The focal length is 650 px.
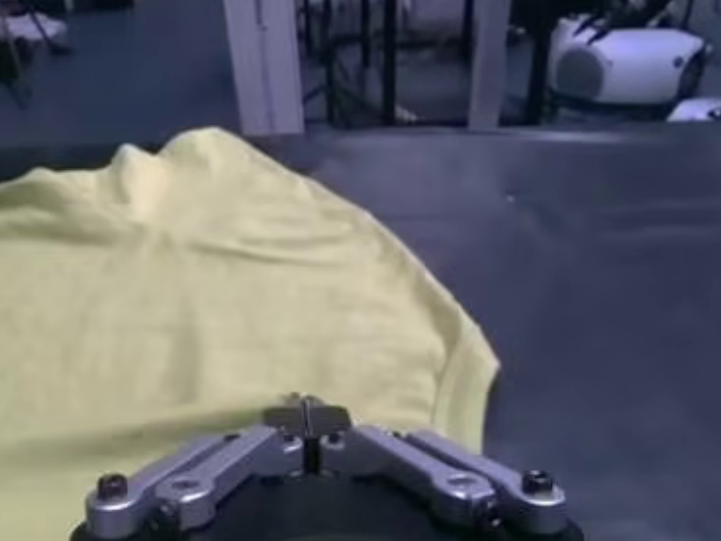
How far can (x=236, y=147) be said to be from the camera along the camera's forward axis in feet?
1.569

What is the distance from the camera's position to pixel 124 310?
321mm

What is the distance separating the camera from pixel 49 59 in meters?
3.509

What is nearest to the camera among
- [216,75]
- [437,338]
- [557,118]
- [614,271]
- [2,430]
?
[2,430]

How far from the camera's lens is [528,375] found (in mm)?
291

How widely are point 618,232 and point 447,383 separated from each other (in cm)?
16.7

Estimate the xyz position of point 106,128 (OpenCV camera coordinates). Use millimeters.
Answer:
(-1087, -610, 2634)

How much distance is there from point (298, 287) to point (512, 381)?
4.58 inches

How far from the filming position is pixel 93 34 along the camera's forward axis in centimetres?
393.3

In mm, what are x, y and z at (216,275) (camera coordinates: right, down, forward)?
(-80, 3, 348)

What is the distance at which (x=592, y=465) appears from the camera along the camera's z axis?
0.252 meters

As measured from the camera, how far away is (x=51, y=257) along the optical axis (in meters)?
0.359

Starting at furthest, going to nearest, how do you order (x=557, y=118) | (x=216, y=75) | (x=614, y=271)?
(x=216, y=75)
(x=557, y=118)
(x=614, y=271)

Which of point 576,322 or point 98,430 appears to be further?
point 576,322

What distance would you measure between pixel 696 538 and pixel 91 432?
0.730ft

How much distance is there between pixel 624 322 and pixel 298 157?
0.249 metres

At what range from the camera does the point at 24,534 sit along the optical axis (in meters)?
0.214

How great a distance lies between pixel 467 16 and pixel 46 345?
10.459 feet

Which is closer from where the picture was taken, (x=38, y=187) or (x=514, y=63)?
(x=38, y=187)

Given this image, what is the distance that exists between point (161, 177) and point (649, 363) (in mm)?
320

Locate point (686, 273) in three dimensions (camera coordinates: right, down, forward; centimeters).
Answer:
(16.3, 0.1, 35.1)

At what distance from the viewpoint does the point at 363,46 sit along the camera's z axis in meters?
3.173
